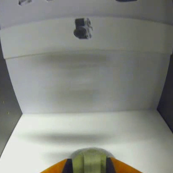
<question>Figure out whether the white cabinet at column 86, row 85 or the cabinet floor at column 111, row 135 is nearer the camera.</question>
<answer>The cabinet floor.</answer>
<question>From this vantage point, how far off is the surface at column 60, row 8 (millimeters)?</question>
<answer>203 mm.</answer>
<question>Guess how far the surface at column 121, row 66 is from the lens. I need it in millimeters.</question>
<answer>257 mm.</answer>
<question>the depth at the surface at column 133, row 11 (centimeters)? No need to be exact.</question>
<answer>21 cm.</answer>
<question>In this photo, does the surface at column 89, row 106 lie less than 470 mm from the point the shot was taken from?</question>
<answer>Yes.</answer>
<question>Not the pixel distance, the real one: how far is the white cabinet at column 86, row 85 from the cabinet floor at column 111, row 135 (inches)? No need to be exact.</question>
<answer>5 in.</answer>
